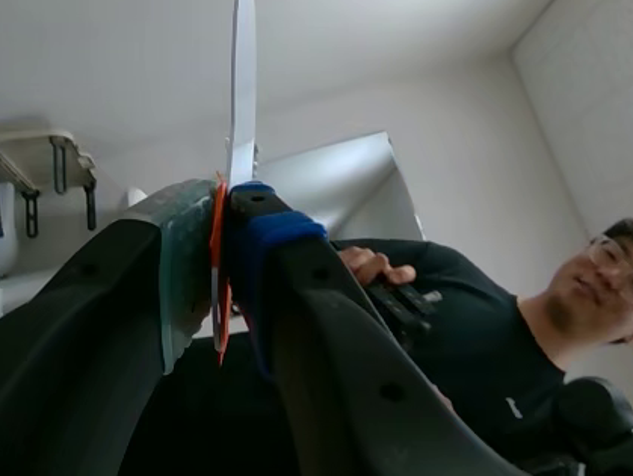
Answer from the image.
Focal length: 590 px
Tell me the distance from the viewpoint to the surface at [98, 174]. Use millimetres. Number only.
2494
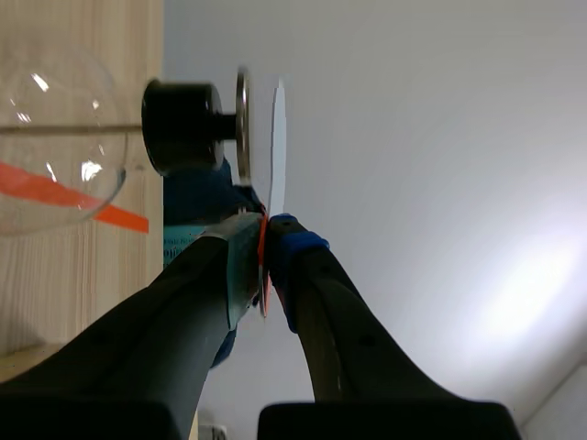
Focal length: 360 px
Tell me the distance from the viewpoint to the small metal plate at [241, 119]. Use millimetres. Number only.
138
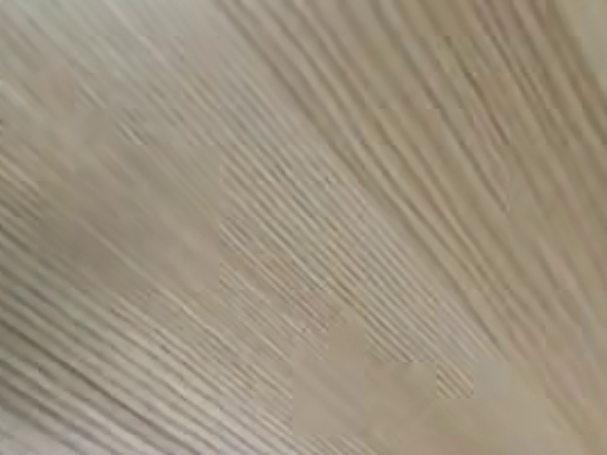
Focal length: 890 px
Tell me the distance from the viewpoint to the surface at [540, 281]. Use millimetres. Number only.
280
